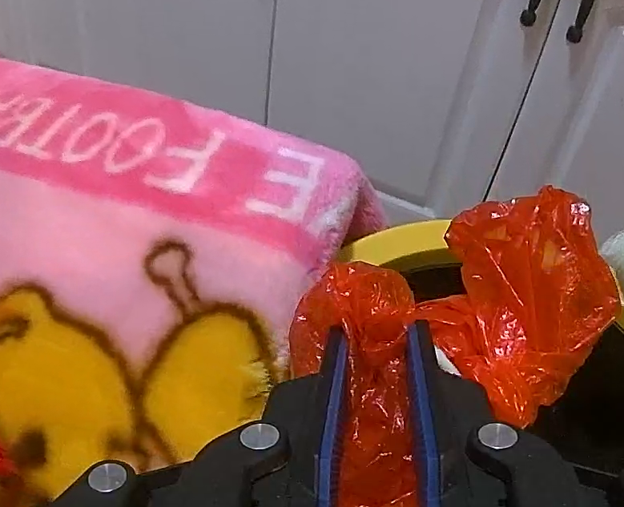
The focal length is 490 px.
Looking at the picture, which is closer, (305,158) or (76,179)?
(76,179)

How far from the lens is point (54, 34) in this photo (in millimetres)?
942

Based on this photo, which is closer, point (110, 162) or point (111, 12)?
point (110, 162)

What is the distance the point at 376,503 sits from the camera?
10.7 centimetres

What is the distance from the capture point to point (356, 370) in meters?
0.114

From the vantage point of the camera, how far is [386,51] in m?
0.650

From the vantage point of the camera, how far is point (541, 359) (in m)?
0.123

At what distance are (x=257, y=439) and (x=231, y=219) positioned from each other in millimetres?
147

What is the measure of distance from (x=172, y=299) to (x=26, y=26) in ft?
3.827

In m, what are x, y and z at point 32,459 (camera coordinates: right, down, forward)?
(-0.094, 0.068, 0.134)

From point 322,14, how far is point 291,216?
54.1 cm

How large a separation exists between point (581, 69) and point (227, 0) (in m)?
0.539

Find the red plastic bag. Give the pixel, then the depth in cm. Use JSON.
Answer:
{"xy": [521, 294], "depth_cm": 12.9}

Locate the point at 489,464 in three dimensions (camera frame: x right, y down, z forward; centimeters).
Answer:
(2.8, 3.5, 7.1)

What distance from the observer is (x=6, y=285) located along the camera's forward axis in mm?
179

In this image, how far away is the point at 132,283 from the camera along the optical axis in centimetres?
18.8

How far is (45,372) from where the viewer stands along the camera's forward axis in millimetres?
157

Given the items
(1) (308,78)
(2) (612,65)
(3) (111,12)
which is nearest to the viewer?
(2) (612,65)
